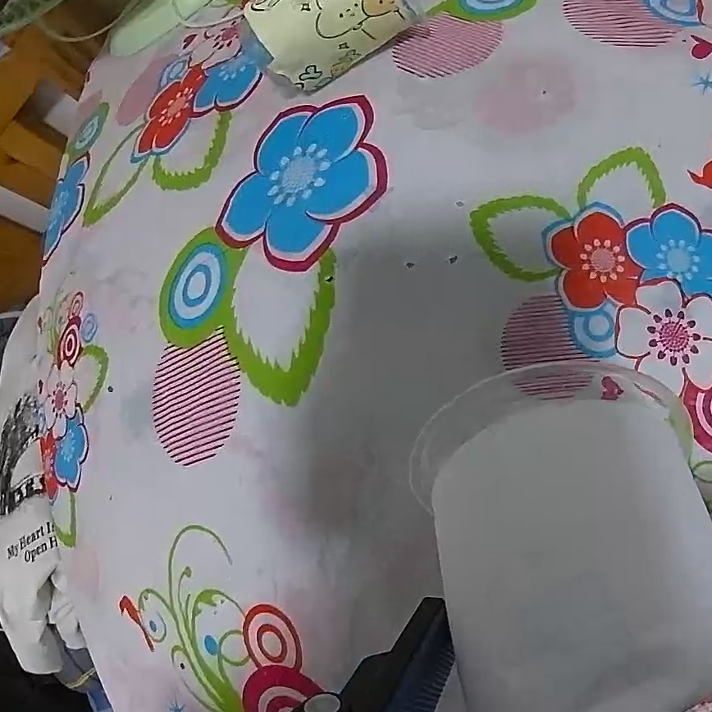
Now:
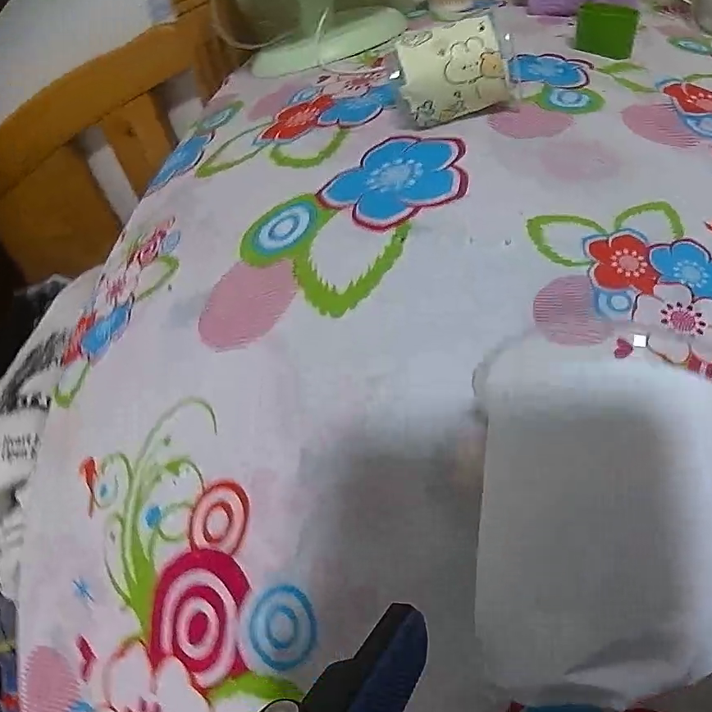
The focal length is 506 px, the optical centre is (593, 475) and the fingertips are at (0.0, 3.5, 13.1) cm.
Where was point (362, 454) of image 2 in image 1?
[377, 552]
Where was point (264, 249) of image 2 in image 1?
[185, 321]
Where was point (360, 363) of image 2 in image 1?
[340, 453]
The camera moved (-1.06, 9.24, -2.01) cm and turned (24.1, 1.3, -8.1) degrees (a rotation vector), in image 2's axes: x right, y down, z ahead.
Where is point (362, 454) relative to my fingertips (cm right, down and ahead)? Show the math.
Match in image 1: (377, 552)
Lens distortion: significant, but it mostly cancels in the depth
With the camera's turn undone = (377, 552) rotated by (-24.1, -1.3, 8.1) degrees = (300, 761)
Shift in y = 761 - 454 = 307 px
Pixels from centre = 761 - 475 = 286 px
Depth = (focal length * move down - pixels from centre * move ahead) / shift = (506 * 9.24 - 286 * (-2.01)) / 307 = (4675.44 - (-574.86)) / 307 = 5250.3 / 307 = 17.1 cm
Right of the camera ~ -8.4 cm
Down from the camera ~ -0.8 cm
Offset = (right, down, depth) - fingertips = (-8.4, -0.8, 17.1) - (0.0, 3.5, 13.1) = (-8.4, -4.3, 4.0) cm
Between the fingers? no
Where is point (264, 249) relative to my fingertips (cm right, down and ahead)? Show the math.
Match in image 1: (185, 321)
Lens distortion: significant, but it mostly cancels in the depth
With the camera's turn undone = (185, 321) rotated by (-24.1, -1.3, 8.1) degrees = (200, 483)
Shift in y = 483 - 249 = 234 px
Pixels from centre = 483 - 475 = 8 px
Depth = (focal length * move down - pixels from centre * move ahead) / shift = (506 * 9.24 - 8 * (-2.01)) / 234 = (4675.44 - (-16.08)) / 234 = 4691.52 / 234 = 20.0 cm
Right of the camera ~ -16.9 cm
Down from the camera ~ -11.6 cm
Offset = (right, down, depth) - fingertips = (-16.9, -11.6, 20.0) - (0.0, 3.5, 13.1) = (-16.9, -15.1, 6.9) cm
Between the fingers? no
